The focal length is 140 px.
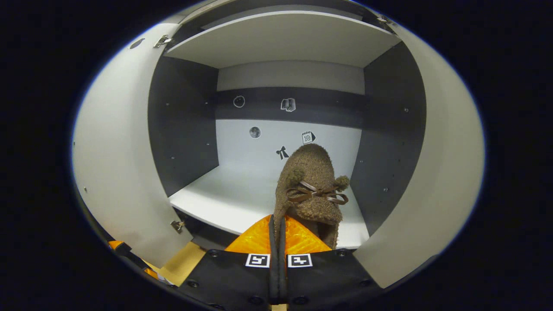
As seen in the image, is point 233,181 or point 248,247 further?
point 233,181

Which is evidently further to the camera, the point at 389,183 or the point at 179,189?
the point at 179,189

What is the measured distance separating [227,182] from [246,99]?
30.6 centimetres

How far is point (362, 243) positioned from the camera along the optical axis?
17.3 cm

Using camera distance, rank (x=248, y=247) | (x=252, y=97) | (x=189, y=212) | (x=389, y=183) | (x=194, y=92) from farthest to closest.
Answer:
(x=252, y=97), (x=194, y=92), (x=189, y=212), (x=389, y=183), (x=248, y=247)

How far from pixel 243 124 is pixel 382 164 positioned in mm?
413

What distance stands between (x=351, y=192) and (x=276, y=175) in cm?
25.5

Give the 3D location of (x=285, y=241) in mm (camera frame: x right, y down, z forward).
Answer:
(6, 71, 86)

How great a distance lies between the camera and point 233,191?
1.165ft

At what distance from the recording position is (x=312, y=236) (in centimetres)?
9.3

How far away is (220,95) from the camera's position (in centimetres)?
40.6

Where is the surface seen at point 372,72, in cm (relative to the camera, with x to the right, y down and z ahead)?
(24.5, -25.1, 22.0)

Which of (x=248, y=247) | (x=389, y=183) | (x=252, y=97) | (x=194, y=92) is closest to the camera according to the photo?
(x=248, y=247)

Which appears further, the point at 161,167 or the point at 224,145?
the point at 224,145

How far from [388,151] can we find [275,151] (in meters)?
0.33

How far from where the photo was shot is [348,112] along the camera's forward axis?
0.35 meters

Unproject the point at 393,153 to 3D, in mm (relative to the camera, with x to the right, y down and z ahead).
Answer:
(202, -9, 177)

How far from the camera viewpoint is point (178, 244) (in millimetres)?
253

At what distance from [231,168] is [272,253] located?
1.526ft

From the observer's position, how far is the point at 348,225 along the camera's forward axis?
0.756ft

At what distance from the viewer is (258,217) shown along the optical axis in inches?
10.24

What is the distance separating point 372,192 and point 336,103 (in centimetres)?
28.6

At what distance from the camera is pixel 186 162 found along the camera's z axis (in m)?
0.34
